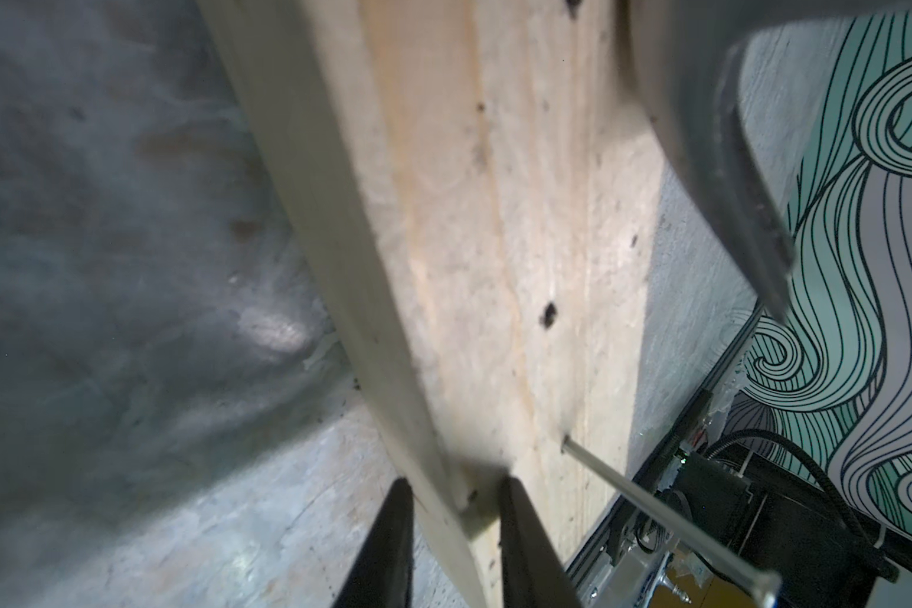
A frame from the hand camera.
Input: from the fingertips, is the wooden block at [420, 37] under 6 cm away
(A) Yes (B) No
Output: B
